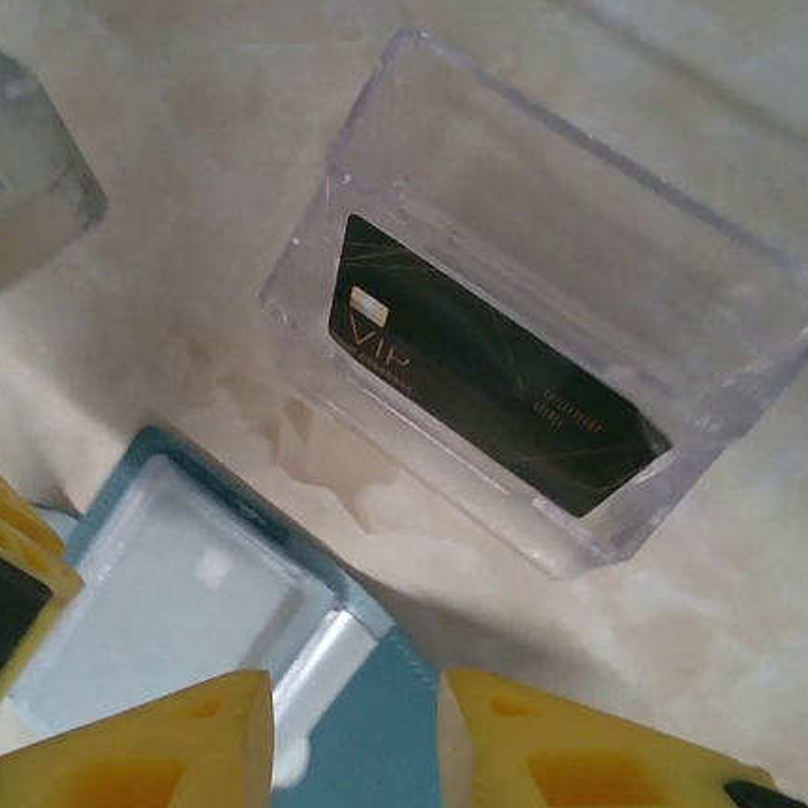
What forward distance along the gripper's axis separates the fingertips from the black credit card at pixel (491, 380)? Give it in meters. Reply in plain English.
The approach-axis offset between the TCP and the black credit card at pixel (491, 380) is 0.089 meters.
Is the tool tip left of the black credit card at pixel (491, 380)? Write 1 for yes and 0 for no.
1
